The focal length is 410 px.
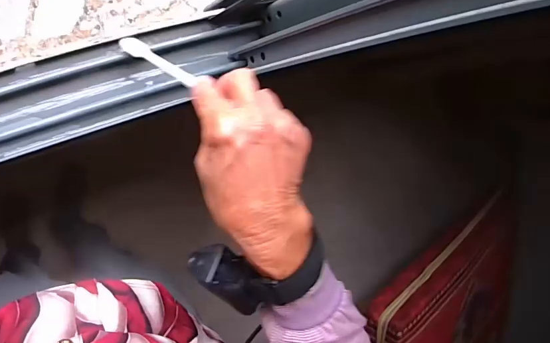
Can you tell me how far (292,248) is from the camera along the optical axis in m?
0.276

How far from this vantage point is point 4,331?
299mm

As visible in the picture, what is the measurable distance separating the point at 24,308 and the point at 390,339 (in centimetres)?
127.7

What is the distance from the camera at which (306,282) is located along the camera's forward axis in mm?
287

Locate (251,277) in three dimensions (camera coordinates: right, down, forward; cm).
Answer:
(-1.4, 7.6, 29.2)

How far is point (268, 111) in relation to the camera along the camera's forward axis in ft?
0.876

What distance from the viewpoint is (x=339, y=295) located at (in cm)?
31.8

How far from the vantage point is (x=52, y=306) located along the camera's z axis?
322 millimetres

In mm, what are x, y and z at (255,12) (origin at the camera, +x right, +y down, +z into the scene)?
(-12, -168, 416)

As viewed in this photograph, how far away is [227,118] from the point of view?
9.86 inches

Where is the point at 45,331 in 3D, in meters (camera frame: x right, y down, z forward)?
(-0.186, 0.146, 0.294)

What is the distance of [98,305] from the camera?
33.1 cm

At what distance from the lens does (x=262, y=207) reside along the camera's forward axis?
10.28 inches
